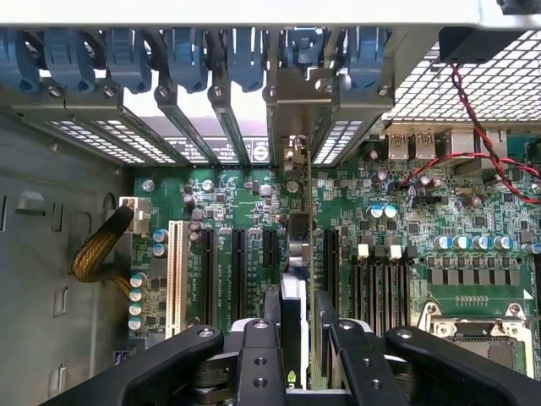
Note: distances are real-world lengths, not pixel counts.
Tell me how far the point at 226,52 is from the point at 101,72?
0.05 metres

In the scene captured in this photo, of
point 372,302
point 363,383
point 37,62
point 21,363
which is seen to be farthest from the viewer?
point 372,302

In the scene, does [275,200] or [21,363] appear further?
[275,200]

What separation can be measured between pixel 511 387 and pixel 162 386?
0.09 meters

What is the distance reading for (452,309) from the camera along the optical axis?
220 mm

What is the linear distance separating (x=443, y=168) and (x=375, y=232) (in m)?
0.07

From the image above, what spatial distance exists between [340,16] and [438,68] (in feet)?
0.24

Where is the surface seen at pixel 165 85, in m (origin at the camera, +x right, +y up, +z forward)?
(-0.039, 0.045, 0.123)

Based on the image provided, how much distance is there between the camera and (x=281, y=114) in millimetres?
133

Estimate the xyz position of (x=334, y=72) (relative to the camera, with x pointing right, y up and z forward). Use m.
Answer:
(0.023, 0.049, 0.120)

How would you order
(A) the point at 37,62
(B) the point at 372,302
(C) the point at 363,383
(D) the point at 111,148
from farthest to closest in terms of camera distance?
1. (B) the point at 372,302
2. (D) the point at 111,148
3. (A) the point at 37,62
4. (C) the point at 363,383

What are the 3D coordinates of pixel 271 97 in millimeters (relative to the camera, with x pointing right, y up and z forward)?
(1, 41, 124)

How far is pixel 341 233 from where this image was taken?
0.23 metres

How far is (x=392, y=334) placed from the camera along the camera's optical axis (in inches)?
4.18

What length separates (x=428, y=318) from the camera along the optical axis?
21.3cm

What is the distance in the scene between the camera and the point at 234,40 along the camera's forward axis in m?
0.11

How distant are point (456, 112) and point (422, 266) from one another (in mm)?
101

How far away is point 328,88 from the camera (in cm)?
12.3

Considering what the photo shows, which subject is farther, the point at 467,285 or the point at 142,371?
the point at 467,285

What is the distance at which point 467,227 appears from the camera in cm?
22.6

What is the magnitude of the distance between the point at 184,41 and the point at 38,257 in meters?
0.12

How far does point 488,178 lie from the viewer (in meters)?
0.23

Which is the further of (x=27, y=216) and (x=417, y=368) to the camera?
(x=27, y=216)
